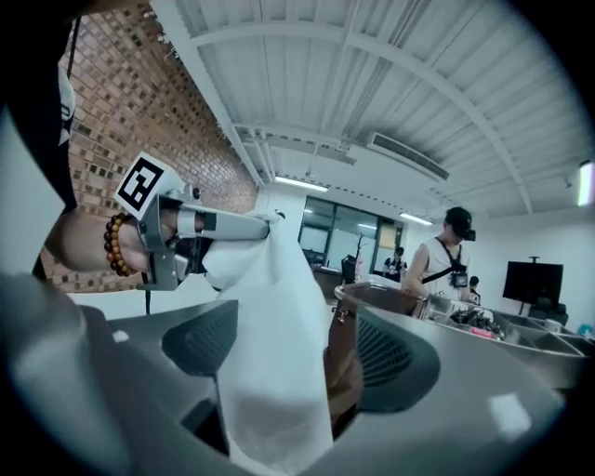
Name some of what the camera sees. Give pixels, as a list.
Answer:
- cloth (269, 344)

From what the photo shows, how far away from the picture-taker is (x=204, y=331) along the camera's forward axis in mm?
56

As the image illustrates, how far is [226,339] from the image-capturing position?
7.6 centimetres

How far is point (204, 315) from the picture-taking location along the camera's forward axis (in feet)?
0.197
